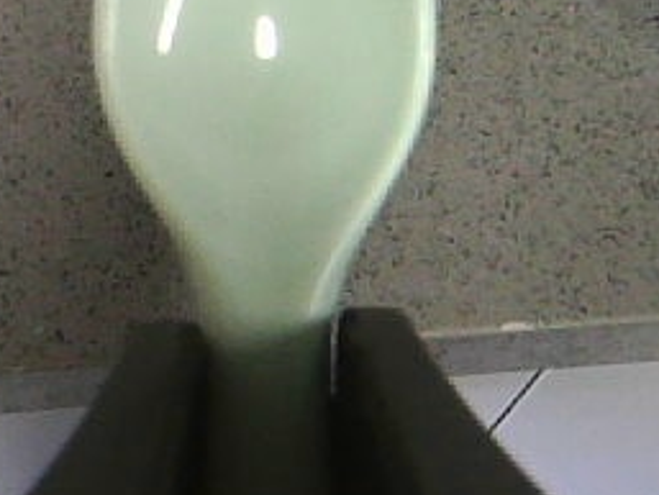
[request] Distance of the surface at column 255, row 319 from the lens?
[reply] Around 12 cm.
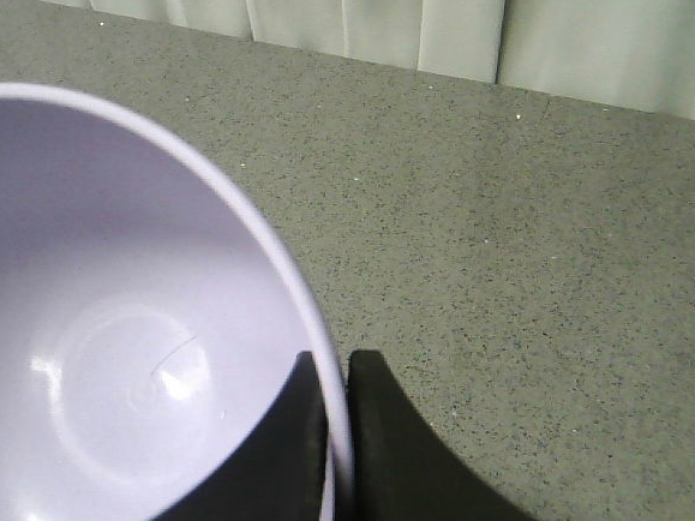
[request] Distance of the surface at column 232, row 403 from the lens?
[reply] Around 15 cm.
